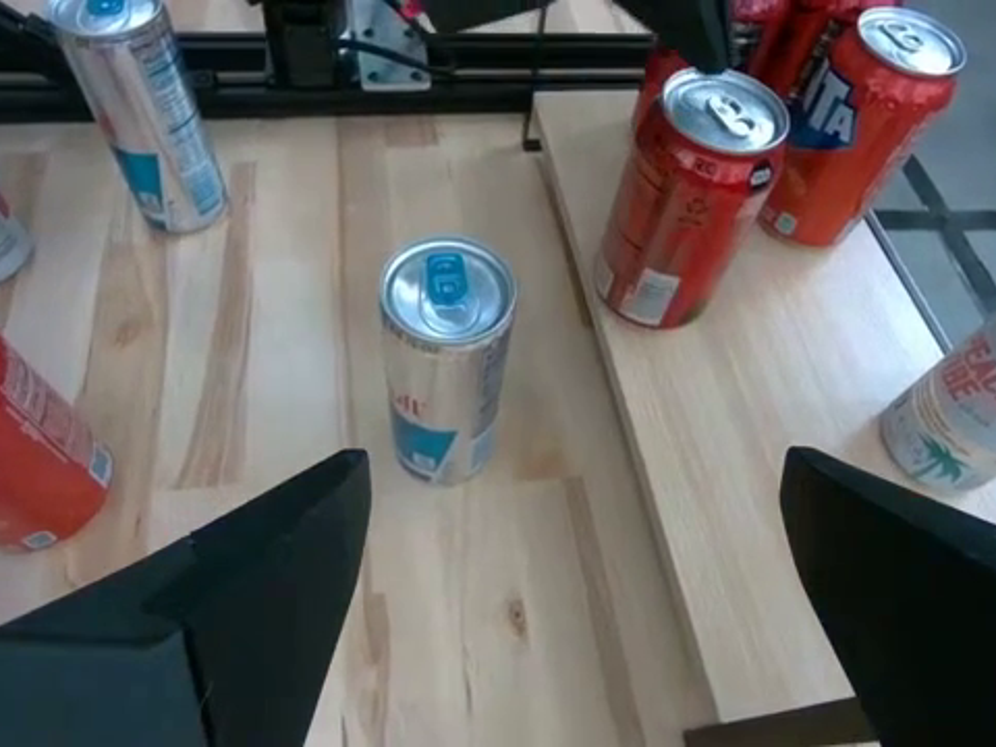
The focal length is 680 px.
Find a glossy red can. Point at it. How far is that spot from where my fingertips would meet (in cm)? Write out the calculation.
Where the fingertips would meet: pixel (590, 481), depth ≈ 10.9 cm
Glossy red can: pixel (876, 94), depth ≈ 32.2 cm
Forward = object depth - fingertip depth = 32.2 - 10.9 = 21.3 cm
Right of the fingertips ≈ 15.9 cm
Down from the fingertips ≈ -15.0 cm
Straight-line distance = sqrt(forward^2 + right^2 + down^2) = sqrt(21.3^2 + 15.9^2 + (-15.0)^2) = 30.5 cm
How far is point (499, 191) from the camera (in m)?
0.470
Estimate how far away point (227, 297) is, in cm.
39.8
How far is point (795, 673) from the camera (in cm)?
28.0
